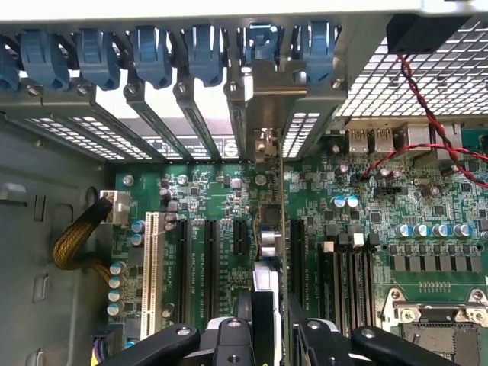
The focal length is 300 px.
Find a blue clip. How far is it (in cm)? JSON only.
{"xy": [44, 62], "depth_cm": 10.8}
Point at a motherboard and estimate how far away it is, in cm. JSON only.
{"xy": [386, 253], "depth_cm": 21.3}
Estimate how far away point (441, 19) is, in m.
0.08
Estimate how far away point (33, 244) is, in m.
0.15
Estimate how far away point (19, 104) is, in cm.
12.2
